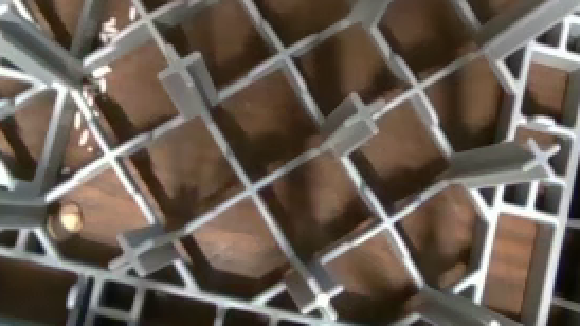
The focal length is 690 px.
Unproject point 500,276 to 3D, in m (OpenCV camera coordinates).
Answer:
(0.088, 0.047, 0.282)

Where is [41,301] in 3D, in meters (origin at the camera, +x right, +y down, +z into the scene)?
(-0.096, 0.053, 0.271)

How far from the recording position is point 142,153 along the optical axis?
0.278 m

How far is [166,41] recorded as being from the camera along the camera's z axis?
28.2 centimetres

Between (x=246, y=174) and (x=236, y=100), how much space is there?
0.030 meters

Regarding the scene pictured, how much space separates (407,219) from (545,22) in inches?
3.88

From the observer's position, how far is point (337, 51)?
0.284 meters

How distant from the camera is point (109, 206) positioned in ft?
0.908

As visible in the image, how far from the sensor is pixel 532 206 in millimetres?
274

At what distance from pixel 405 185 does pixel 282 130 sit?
0.182 feet

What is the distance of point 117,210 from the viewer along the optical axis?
277 mm

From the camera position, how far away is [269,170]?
0.280 metres

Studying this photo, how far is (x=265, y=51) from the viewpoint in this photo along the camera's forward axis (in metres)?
0.283

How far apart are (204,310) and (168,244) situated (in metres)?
0.030

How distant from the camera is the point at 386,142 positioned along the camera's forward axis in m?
0.283

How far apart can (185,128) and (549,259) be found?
156 mm

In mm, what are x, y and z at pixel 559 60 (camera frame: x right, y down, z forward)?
(111, -42, 276)

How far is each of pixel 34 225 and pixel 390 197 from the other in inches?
5.40
